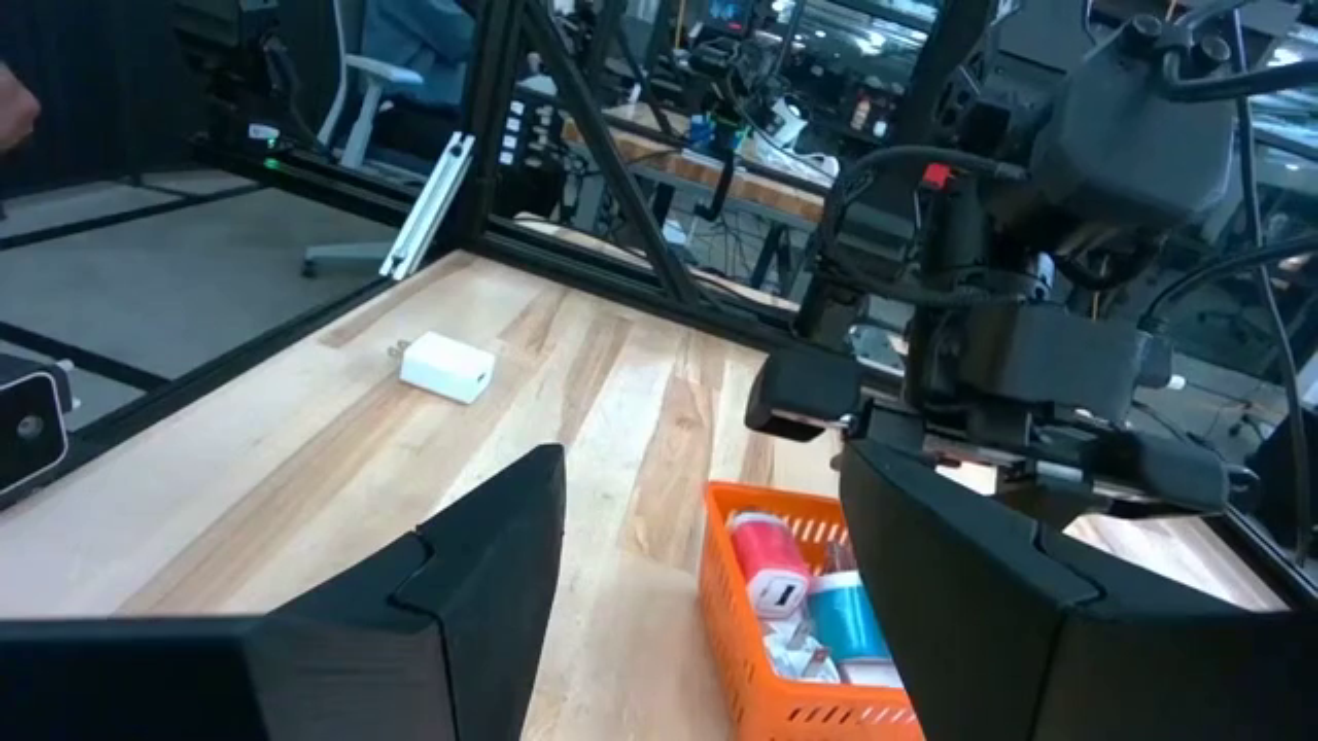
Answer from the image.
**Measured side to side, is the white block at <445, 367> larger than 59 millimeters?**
no

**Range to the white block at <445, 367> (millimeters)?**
roughly 411 millimeters

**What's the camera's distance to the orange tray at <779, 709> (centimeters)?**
roughly 24.1 centimeters

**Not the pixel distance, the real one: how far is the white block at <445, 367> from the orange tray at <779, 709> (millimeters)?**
roughly 271 millimeters

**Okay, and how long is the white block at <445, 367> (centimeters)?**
roughly 5.3 centimeters

